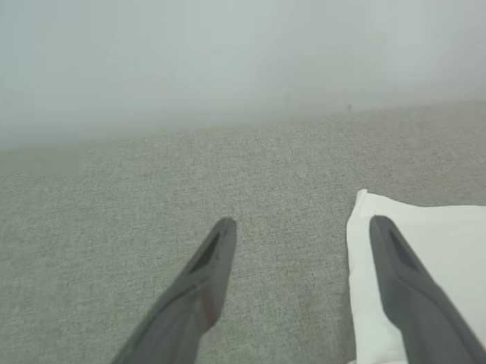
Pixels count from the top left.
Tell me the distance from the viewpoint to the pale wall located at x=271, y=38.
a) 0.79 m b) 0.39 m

b)

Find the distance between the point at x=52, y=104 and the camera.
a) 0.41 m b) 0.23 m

a)

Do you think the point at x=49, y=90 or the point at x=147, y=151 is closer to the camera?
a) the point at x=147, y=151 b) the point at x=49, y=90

a)

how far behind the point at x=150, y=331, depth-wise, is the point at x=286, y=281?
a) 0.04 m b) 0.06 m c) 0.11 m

c)

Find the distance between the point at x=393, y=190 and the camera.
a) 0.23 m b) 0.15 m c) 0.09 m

a)

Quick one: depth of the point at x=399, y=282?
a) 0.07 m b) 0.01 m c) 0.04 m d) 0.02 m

a)

